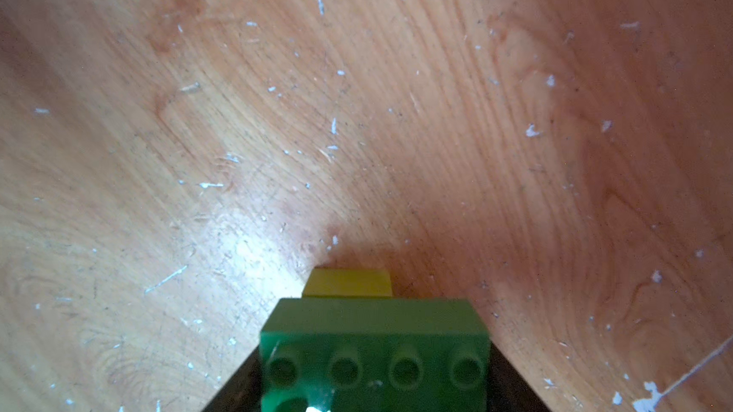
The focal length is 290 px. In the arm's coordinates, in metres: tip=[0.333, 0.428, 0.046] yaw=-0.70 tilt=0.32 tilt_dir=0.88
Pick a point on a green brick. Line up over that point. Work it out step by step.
Green brick: pixel (382, 361)
Spot straight below the gripper: (378, 355)
Gap right in the picture ≈ 0.001 m
Gap up in the picture ≈ 0.015 m (as if seen from straight overhead; perspective puts the point's pixel below the landing spot)
Picture right, in the arm's axes = (cos(yaw), sin(yaw)) = (cos(-0.70), sin(-0.70)) = (0.765, -0.644)
Picture up, in the arm's axes = (-sin(yaw), cos(yaw)) = (0.644, 0.765)
Move = gap right · picture right + gap up · picture up = 0.001 · (0.765, -0.644) + 0.015 · (0.644, 0.765) = (0.010, 0.011) m
Goal = tip + move = (0.333, 0.428) + (0.010, 0.011) = (0.343, 0.439) m
Length of the move = √(0.010² + 0.011²) = 0.015 m
Already lined up (within 0.02 m)? 0.015 < 0.02, so yes
